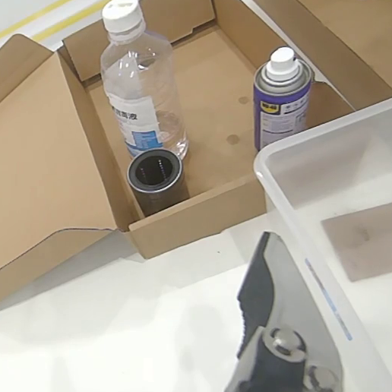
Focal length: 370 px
[INFO] the spray can at 279,96 distance from lens: 335mm
[INFO] viewer distance to the black cylindrical sleeve at 156,180: 356mm
[INFO] point 366,232 depth from viewpoint: 362mm
[INFO] larger camera distance point 173,33 or point 32,17: point 32,17
[INFO] point 186,282 vs point 85,14 nearer: point 186,282
[INFO] point 186,282 / the black cylindrical sleeve at 156,180 distance: 99mm
[INFO] point 377,23 z-depth: 495mm
